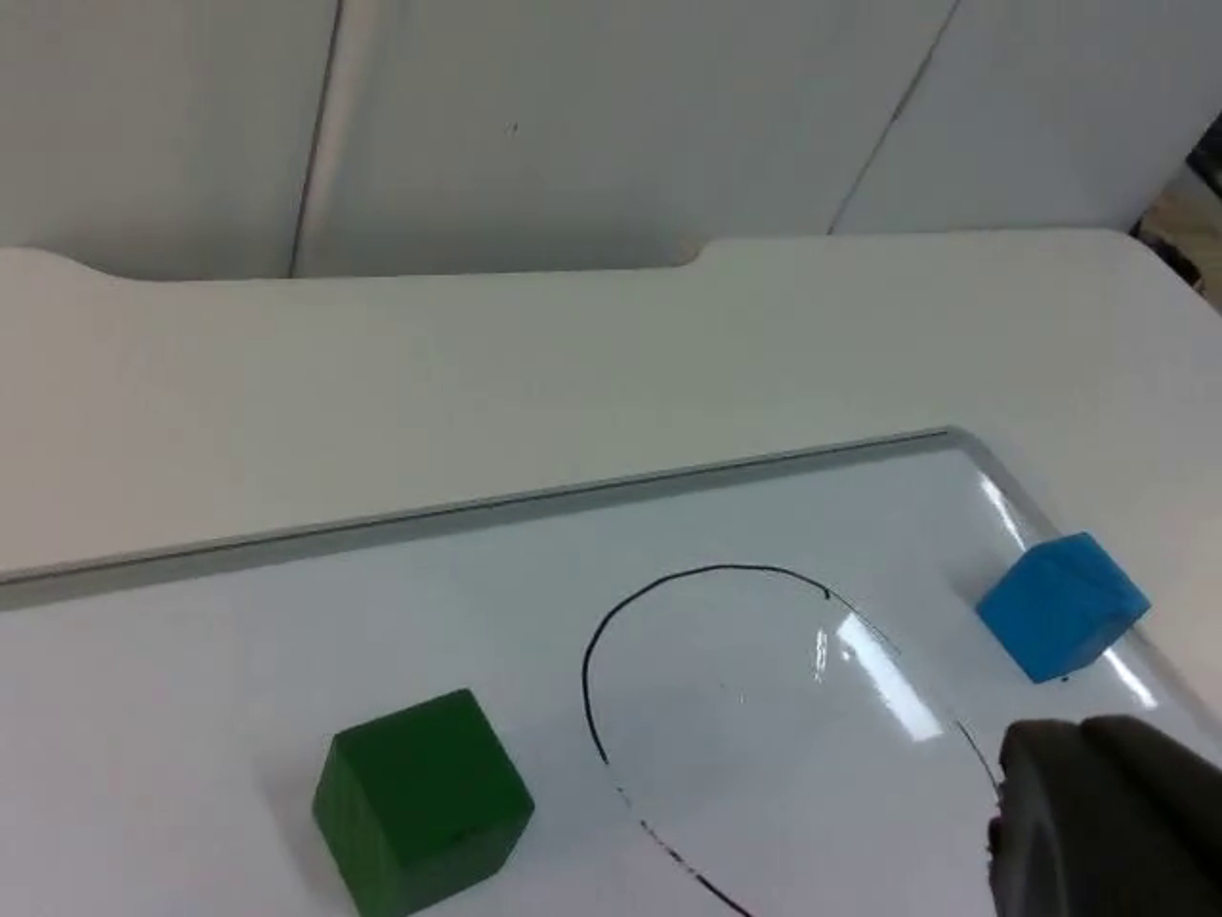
Operator: If the frame were rotated by two half-turns, where would the solid blue cube near (1066, 600) sit relative to the green cube near (422, 801), left or right?
Robot: Right.
Operator: A tight bounding box around the green cube near (422, 801) must grow to also include the solid blue cube near (1066, 600). Which side edge has to be pushed outward, the right or left one?
Robot: Right.
Operator: To bring the camera into contact with one of the solid blue cube near (1066, 600) or the green cube near (422, 801), which needs less travel?
Robot: The green cube.
Operator: Scanning this photo from top to bottom, which do you reach first, the green cube near (422, 801) or the solid blue cube near (1066, 600)?
Robot: The solid blue cube.
